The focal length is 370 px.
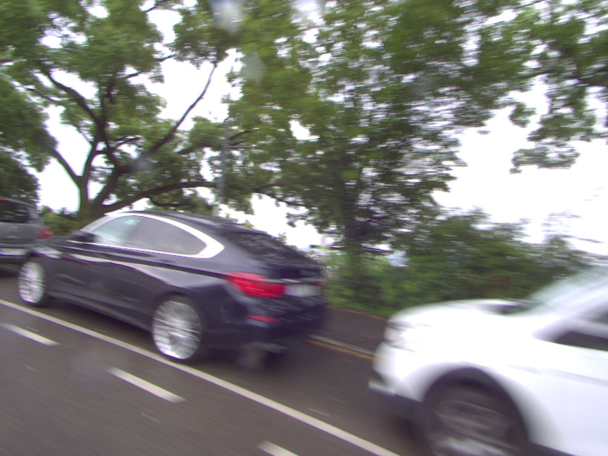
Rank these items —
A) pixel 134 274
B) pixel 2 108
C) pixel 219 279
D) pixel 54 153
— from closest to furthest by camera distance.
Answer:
pixel 219 279
pixel 134 274
pixel 2 108
pixel 54 153

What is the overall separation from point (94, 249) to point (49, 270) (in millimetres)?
941

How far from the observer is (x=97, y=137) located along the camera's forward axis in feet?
50.7

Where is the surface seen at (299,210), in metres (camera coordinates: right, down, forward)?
(-0.20, -0.79, 17.83)

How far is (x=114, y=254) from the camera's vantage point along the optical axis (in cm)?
483

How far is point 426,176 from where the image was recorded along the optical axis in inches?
373

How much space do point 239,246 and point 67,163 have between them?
575 inches

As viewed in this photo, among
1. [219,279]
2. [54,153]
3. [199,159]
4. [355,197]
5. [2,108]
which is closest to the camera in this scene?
[219,279]

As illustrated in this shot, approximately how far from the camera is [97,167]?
60.6ft

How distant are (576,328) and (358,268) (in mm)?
5924

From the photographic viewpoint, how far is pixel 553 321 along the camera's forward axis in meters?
2.27

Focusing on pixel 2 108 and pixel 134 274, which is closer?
pixel 134 274

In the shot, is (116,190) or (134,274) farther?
(116,190)

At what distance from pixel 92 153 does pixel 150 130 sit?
269 cm

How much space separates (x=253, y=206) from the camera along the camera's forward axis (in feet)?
70.2

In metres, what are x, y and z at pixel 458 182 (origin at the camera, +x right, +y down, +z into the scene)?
(3.92, -1.10, 9.33)

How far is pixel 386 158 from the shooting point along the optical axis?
8.25 m

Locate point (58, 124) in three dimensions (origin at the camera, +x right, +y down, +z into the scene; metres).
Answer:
(-11.10, -4.53, 17.82)

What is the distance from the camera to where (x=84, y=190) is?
15.6 metres

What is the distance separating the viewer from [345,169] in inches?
321

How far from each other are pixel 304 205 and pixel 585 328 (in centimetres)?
1581

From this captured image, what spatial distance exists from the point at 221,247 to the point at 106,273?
1.65 metres
